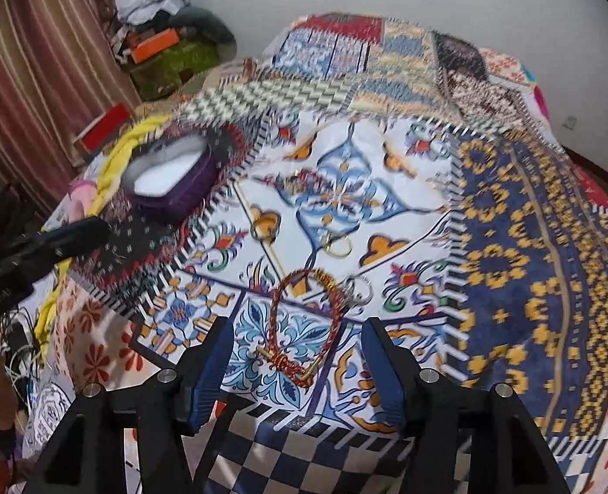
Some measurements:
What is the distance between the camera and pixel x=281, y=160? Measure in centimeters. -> Somewhere near 25.1 cm.
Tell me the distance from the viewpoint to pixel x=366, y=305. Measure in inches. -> It's 6.2 in away.
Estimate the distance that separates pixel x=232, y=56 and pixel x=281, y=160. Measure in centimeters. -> The distance is about 174.8 cm.
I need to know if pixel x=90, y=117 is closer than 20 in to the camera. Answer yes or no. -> no
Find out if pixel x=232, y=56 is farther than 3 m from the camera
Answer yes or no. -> no
